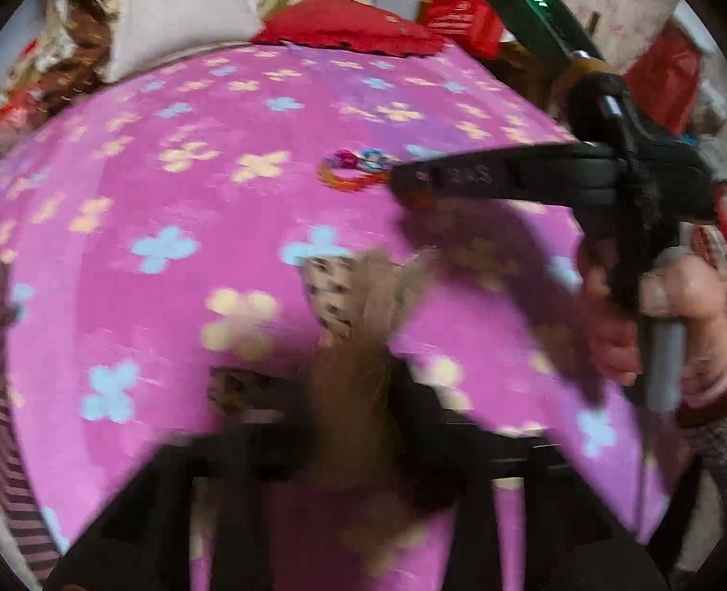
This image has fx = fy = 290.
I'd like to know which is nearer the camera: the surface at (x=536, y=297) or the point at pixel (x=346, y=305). point at pixel (x=346, y=305)
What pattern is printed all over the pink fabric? Pale yellow and blue flowers
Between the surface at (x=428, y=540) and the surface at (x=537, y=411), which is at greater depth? surface at (x=537, y=411)
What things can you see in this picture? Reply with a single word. Bedspread
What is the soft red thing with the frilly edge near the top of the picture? It looks like a red cushion.
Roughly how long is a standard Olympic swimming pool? An Olympic swimming pool is 50 metres long.
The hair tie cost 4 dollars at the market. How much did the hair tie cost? The hair tie cost 4 dollars.
